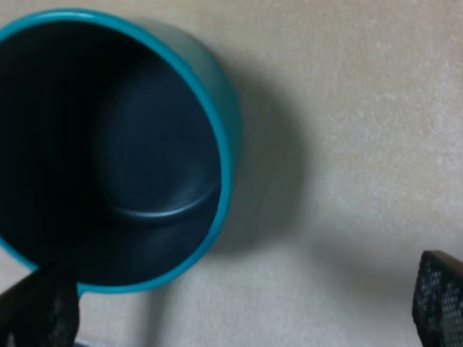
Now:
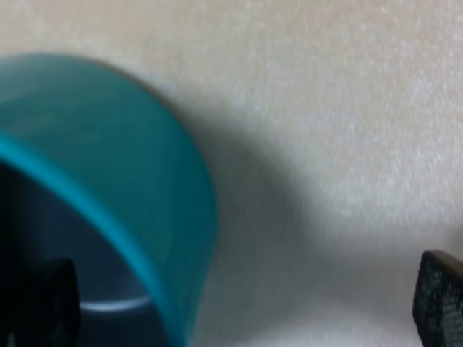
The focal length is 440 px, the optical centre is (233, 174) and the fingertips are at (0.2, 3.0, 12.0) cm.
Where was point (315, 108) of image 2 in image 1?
[311, 61]
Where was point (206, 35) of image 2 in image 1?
[242, 10]
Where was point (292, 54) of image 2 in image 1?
[298, 23]
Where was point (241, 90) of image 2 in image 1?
[263, 47]
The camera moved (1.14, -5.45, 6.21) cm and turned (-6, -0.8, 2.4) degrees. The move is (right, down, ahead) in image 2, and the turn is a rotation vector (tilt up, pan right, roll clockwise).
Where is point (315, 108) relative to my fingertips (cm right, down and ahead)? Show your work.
Match in image 1: (311, 61)
Lens distortion: small
Corrected for the turn = (311, 61) rotated by (6, 0.8, -2.4) degrees = (314, 7)
Disparity in y = 7 − 108 = -101 px
Pixels from centre = 7 − 174 = -167 px
Depth = (focal length × move down − pixels from centre × move ahead) ÷ disparity = (440 × (-5.45) − (-167) × 6.21) ÷ (-101) = (-2398 − (-1037.07)) ÷ (-101) = -1360.93 ÷ (-101) = 13.5 cm
Right of the camera = (x − centre x) × depth ÷ focal length = (315 − 233) × 13.5 ÷ 440 = 2.5 cm
Down from the camera = (y − centre y) × depth ÷ focal length = (108 − 174) × 13.5 ÷ 440 = -2.0 cm
Offset = (right, down, depth) − fingertips = (2.5, -2.0, 13.5) − (0.2, 3.0, 12.0) = (2.3, -5.0, 1.5) cm
Would closing now pinch that exact spot? no
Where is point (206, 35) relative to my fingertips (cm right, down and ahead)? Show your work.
Match in image 1: (242, 10)
Lens distortion: small
Corrected for the turn = (242, 10) rotated by (6, 0.8, -2.4) degrees = (241, -45)
Disparity in y = -45 − 35 = -80 px
Pixels from centre = -45 − 174 = -219 px
Depth = (focal length × move down − pixels from centre × move ahead) ÷ disparity = (440 × (-5.45) − (-219) × 6.21) ÷ (-80) = (-2398 − (-1359.99)) ÷ (-80) = -1038.01 ÷ (-80) = 13.0 cm
Right of the camera = (x − centre x) × depth ÷ focal length = (206 − 233) × 13.0 ÷ 440 = -0.8 cm
Down from the camera = (y − centre y) × depth ÷ focal length = (35 − 174) × 13.0 ÷ 440 = -4.1 cm
Offset = (right, down, depth) − fingertips = (-0.8, -4.1, 13.0) − (0.2, 3.0, 12.0) = (-1.0, -7.1, 1.0) cm
Would closing now pinch that exact spot? no
